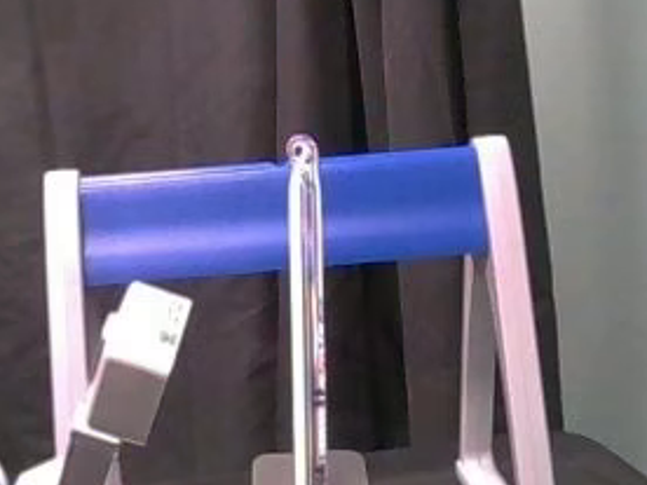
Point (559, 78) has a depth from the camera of 135 centimetres.
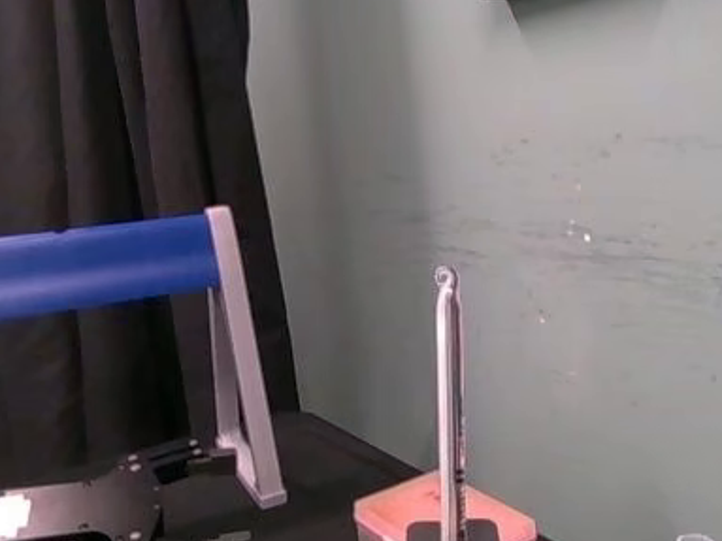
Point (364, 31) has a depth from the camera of 118 centimetres.
